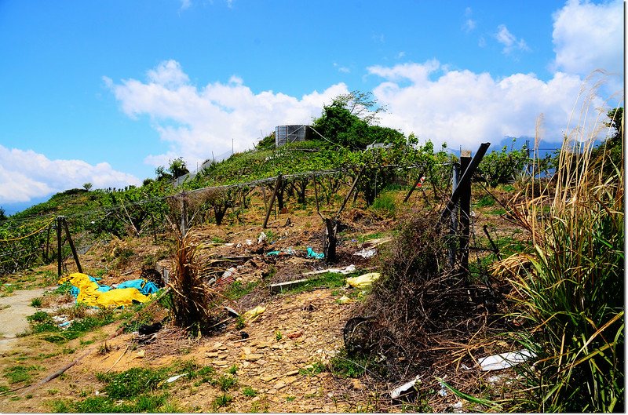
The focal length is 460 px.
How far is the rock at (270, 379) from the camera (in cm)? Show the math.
Endpoints: (260, 378), (278, 376)
True size: about 16.6 cm
Size in the image = sqrt((278 - 260)^2 + (378 - 376)^2) = 18 px
Depth = focal length * true size / size in the image = 460 * 16.6 / 18 = 424.2 cm
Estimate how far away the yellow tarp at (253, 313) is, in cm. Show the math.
Endpoints: (244, 318), (266, 307)
True size: about 32.3 cm
Size in the image = sqrt((266 - 244)^2 + (318 - 307)^2) = 25 px
Depth = focal length * true size / size in the image = 460 * 32.3 / 25 = 594.3 cm
